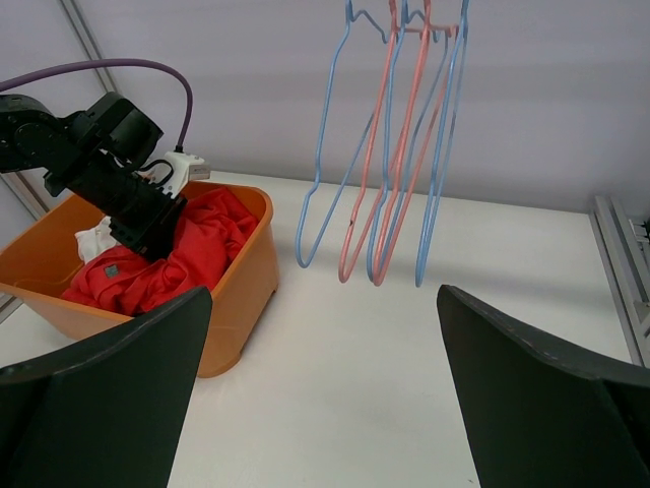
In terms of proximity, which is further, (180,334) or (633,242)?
(633,242)

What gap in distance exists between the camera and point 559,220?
28.59 inches

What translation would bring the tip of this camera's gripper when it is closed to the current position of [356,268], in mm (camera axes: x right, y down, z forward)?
(56, 17, 554)

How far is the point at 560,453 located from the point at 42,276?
764 mm

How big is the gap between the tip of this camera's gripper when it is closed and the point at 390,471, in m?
0.401

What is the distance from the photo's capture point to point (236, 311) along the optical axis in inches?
21.15

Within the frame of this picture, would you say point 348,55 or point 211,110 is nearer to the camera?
point 348,55

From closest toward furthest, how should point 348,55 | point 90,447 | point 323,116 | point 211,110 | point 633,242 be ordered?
point 90,447 < point 633,242 < point 348,55 < point 323,116 < point 211,110

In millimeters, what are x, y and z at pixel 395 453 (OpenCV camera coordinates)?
(83, 246, 473)

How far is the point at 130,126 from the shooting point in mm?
442

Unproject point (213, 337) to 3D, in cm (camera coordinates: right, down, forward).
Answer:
(-14.5, 11.3, 51.2)

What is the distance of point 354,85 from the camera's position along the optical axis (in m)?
0.748

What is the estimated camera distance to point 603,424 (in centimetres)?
6.1

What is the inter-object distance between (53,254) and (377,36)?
66.1 cm

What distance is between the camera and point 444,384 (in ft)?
1.735

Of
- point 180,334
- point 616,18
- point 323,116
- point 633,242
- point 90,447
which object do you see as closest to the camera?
point 90,447

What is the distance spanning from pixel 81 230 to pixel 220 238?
31.3 centimetres

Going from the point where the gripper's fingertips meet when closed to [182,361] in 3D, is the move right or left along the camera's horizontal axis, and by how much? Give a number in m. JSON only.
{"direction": "left", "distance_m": 0.043}

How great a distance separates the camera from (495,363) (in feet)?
0.331

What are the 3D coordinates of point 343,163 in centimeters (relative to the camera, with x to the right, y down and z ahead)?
(3.9, -19.0, 87.5)

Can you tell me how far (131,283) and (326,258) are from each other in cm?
33.1

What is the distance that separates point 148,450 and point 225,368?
0.503 m

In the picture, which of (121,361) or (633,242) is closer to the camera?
(121,361)

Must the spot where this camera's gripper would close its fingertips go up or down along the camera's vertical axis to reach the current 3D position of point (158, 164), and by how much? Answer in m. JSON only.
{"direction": "up", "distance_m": 0.131}

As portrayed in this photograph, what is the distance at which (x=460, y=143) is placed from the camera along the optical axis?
752 millimetres

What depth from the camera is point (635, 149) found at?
25.75 inches

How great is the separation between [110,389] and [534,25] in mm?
719
